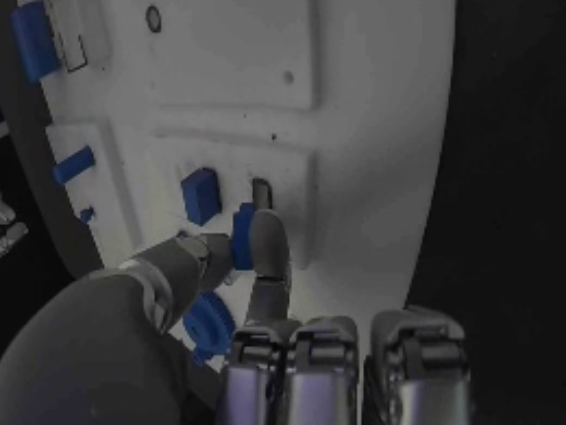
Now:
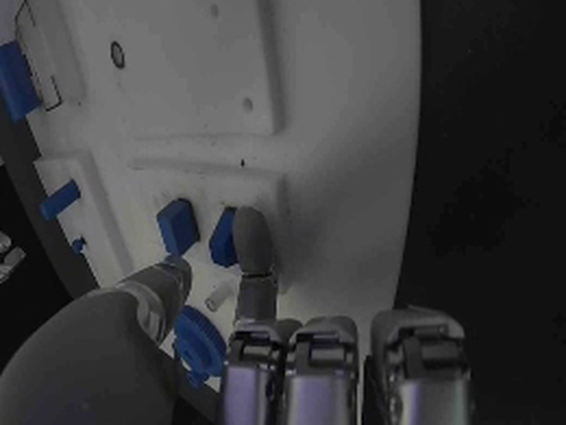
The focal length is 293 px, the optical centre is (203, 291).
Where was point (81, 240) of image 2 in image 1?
[89, 210]
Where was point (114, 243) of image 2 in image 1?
[125, 214]
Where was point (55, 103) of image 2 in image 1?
[79, 64]
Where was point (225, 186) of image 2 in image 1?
[254, 158]
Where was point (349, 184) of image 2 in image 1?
[378, 166]
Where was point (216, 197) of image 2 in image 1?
[244, 168]
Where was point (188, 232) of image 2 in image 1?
[211, 201]
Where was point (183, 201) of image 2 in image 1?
[208, 171]
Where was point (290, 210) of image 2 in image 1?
[318, 186]
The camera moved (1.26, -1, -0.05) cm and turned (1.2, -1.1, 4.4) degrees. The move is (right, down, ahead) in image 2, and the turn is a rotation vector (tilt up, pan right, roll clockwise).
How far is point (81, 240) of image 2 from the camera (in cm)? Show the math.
In image 1: (89, 210)
Lens distortion: too large to triangulate
Estimated depth ~ 30.7 cm
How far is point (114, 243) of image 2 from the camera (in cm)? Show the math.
In image 1: (125, 214)
Lens distortion: too large to triangulate
Estimated depth ~ 25.9 cm
